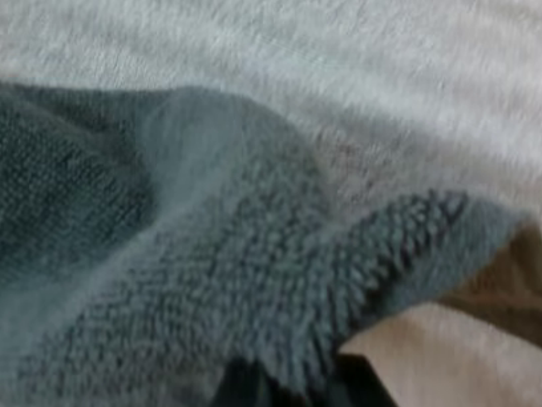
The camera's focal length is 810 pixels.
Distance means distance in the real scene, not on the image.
Straight-line distance, the point at (296, 112) to the point at (403, 371): 13.3 cm.
The point at (436, 23) is at a depth of 37.9 cm.
From the point at (436, 23) to the point at (69, 63) it is 20.2 cm.
